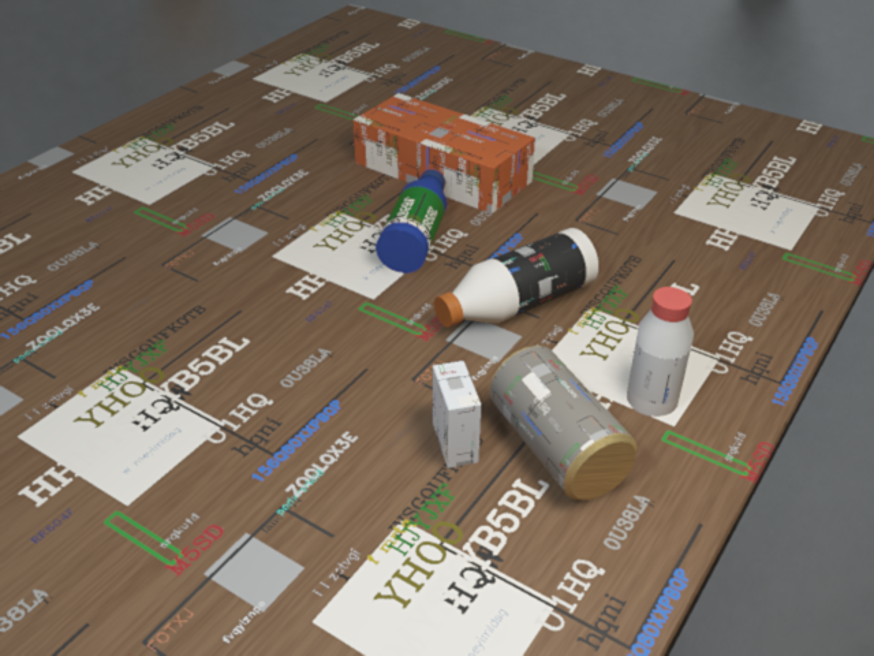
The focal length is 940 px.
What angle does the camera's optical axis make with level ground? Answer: 39 deg.
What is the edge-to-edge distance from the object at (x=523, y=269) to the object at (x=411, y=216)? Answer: 2.4 in.
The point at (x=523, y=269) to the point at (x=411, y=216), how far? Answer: 5.7 in.
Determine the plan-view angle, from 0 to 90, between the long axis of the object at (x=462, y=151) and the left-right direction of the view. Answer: 36 deg.
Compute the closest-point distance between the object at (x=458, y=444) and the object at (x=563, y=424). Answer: 0.9 in.
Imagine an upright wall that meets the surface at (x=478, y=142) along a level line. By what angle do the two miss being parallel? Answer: 90 deg.
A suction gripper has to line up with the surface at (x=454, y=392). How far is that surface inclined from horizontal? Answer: 0 deg.
